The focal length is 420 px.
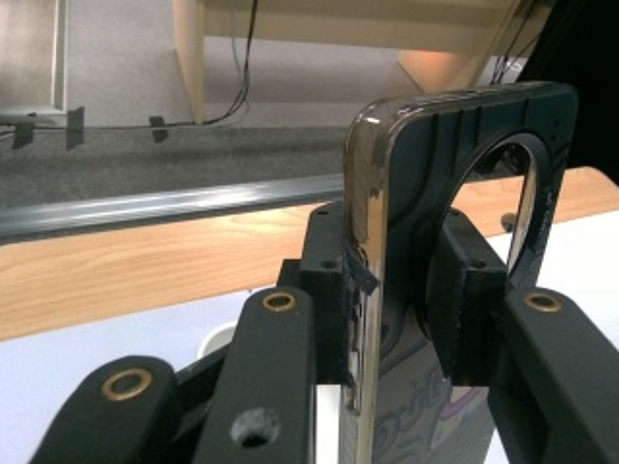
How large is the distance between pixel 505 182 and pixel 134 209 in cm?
101.3

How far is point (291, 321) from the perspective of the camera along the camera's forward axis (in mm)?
69

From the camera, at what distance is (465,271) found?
7.4 cm

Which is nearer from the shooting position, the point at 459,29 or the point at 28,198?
the point at 28,198

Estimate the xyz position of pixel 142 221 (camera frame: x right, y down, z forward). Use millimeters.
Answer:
(-470, -30, 1217)

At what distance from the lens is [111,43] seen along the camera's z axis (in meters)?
1.814

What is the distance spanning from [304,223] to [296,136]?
1243 millimetres

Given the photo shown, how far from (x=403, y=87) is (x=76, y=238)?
77.31 inches

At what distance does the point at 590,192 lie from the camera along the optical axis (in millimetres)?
590

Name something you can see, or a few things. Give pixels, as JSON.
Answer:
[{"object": "case", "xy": [472, 163]}]

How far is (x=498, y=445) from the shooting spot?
30.2cm

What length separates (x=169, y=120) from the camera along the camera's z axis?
1.545m

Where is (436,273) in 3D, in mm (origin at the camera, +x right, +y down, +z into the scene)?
(26, 8, 84)

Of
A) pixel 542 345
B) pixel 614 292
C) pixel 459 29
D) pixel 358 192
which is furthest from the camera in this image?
pixel 459 29

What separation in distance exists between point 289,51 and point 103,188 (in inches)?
47.63

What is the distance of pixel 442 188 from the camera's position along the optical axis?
8.1cm

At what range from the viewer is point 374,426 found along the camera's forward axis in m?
0.090

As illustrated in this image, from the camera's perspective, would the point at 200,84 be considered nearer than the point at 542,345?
No
